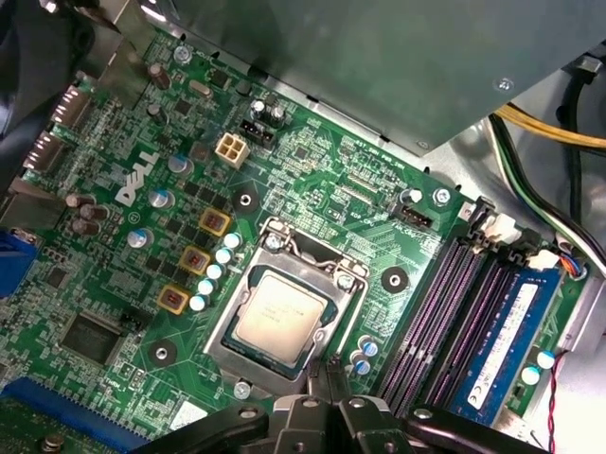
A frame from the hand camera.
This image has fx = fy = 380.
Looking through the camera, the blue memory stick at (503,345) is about 5.8 inches away.
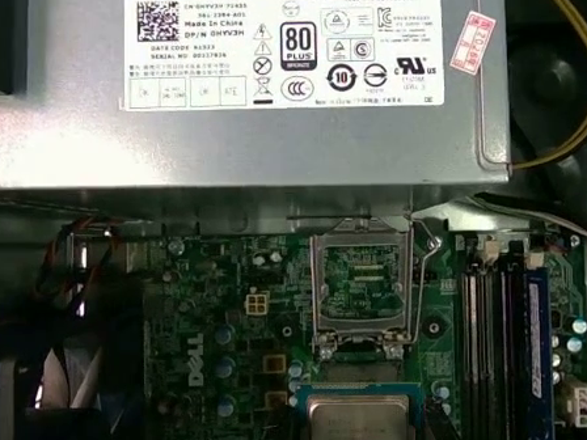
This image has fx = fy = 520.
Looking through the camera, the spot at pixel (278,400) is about 10.1 inches away.
